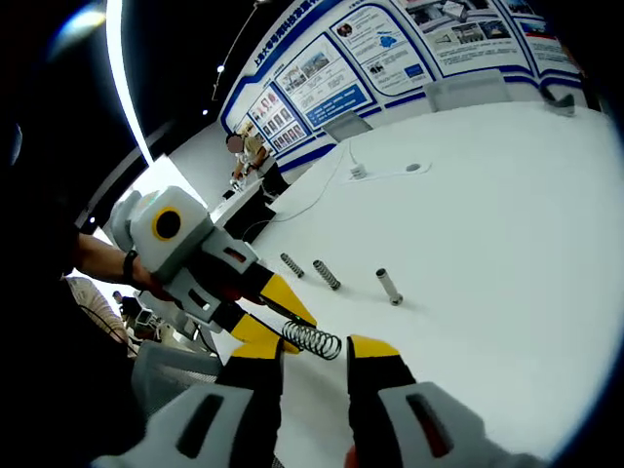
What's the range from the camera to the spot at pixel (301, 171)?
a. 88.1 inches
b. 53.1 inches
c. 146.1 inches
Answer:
c.
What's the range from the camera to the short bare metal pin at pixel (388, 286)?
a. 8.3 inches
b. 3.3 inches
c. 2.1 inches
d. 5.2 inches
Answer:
a.
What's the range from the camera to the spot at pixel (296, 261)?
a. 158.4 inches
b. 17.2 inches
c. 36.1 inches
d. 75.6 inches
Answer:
b.
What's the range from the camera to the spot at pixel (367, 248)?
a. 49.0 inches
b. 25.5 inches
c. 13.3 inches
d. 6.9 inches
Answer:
c.
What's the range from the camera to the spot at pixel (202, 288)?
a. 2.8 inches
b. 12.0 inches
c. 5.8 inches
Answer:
c.
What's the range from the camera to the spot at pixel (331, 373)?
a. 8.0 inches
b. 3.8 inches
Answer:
a.
